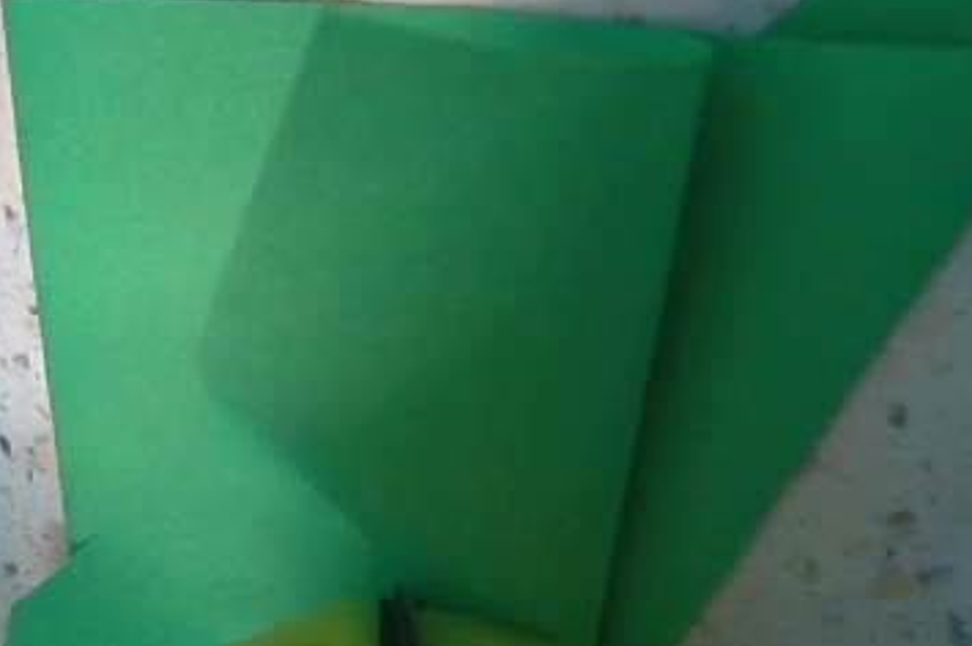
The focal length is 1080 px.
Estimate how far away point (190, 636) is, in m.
0.105
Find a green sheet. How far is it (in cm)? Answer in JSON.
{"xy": [477, 310], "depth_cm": 7.7}
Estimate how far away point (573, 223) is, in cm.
7.1
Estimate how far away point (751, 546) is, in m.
0.074
